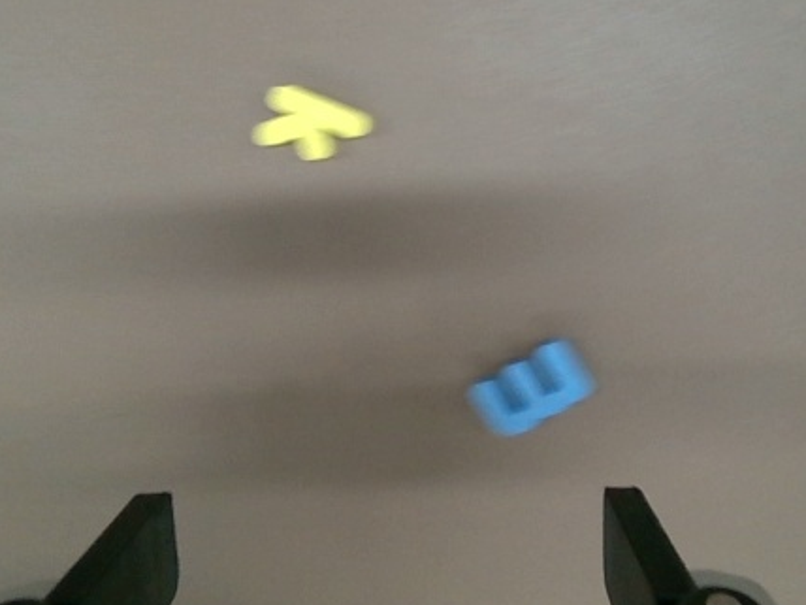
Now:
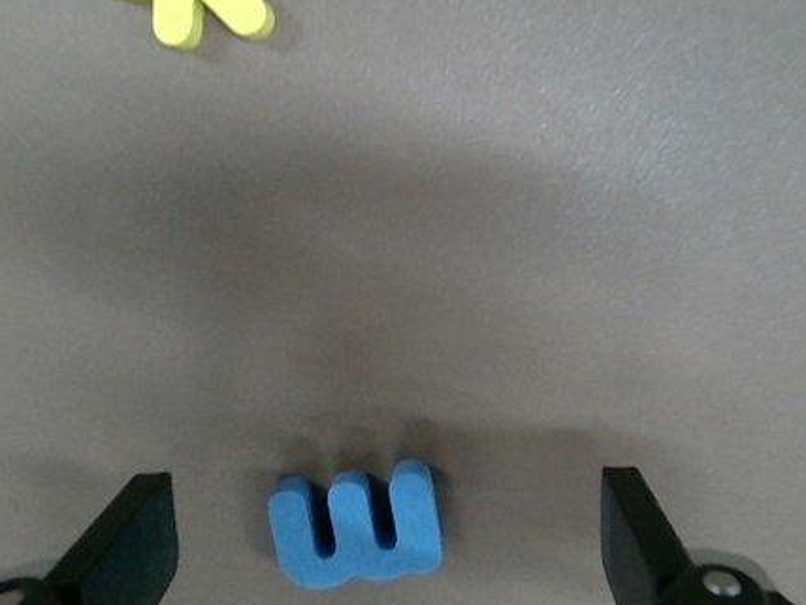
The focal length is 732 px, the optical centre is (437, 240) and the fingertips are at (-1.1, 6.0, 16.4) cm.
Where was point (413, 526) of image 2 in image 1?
[565, 373]
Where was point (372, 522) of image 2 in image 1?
[539, 382]
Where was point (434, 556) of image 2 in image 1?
[590, 385]
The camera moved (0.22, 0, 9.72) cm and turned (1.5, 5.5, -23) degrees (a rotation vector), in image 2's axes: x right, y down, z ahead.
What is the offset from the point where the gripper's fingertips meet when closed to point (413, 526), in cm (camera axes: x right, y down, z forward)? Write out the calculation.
Match in image 1: (565, 373)
Lens distortion: small
With the camera's turn undone = (565, 373) rotated by (-1.5, -5.5, 23) degrees = (430, 417)
Disparity in y = 417 - 526 = -109 px
Pixels from centre = 417 - 240 = 177 px
Depth = (focal length × move down - pixels from centre × move ahead) / disparity = (732 × 0 - 177 × 9.72) / (-109) = (0 - 1720.44) / (-109) = -1720.44 / (-109) = 15.8 cm
Right of the camera = (x - centre x) × depth / focal length = (413 - 437) × 15.8 / 732 = -0.5 cm
Down from the camera = (y - centre y) × depth / focal length = (526 - 240) × 15.8 / 732 = 6.2 cm
Offset = (right, down, depth) - fingertips = (-0.5, 6.2, 15.8) - (-1.1, 6.0, 16.4) = (0.6, 0.2, -0.6) cm
If I closed now, would that point be between the fingertips? yes
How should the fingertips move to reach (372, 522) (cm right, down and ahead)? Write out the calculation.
Match in image 1: (539, 382)
Lens distortion: small
With the camera's turn undone = (539, 382) rotated by (-1.5, -5.5, 23) degrees = (403, 416)
Disparity in y = 416 - 522 = -106 px
Pixels from centre = 416 - 240 = 176 px
Depth = (focal length × move down - pixels from centre × move ahead) / disparity = (732 × 0 - 176 × 9.72) / (-106) = (0 - 1710.72) / (-106) = -1710.72 / (-106) = 16.1 cm
Right of the camera = (x - centre x) × depth / focal length = (372 - 437) × 16.1 / 732 = -1.4 cm
Down from the camera = (y - centre y) × depth / focal length = (522 - 240) × 16.1 / 732 = 6.2 cm
Offset = (right, down, depth) - fingertips = (-1.4, 6.2, 16.1) - (-1.1, 6.0, 16.4) = (-0.3, 0.2, -0.3) cm
If I closed now, would that point be between the fingertips? yes
